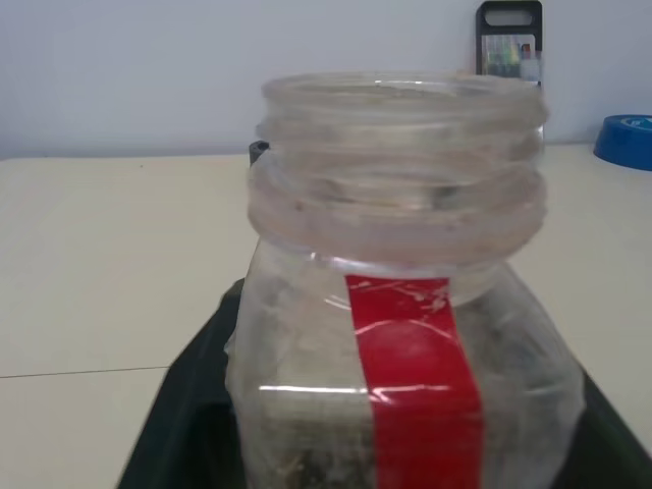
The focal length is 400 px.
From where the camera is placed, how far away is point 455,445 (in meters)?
0.069

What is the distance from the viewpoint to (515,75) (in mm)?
494

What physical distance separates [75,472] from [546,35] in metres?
0.676

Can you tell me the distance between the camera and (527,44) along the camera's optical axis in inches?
19.64

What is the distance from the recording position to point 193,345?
0.073 metres

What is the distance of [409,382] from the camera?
0.231ft

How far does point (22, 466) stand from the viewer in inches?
6.65

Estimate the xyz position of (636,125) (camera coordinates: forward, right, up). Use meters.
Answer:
(0.513, 0.398, 0.157)

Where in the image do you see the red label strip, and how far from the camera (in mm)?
[414,382], 70 mm

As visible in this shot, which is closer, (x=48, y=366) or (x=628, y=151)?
(x=48, y=366)

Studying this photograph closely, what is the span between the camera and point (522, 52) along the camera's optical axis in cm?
49.8

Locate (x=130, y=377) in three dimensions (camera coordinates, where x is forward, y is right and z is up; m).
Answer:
(0.212, -0.104, -0.070)

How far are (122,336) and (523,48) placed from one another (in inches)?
21.34

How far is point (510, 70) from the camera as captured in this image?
1.620ft

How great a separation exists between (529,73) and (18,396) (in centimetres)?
58.3

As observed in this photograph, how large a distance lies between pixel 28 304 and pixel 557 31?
677 millimetres
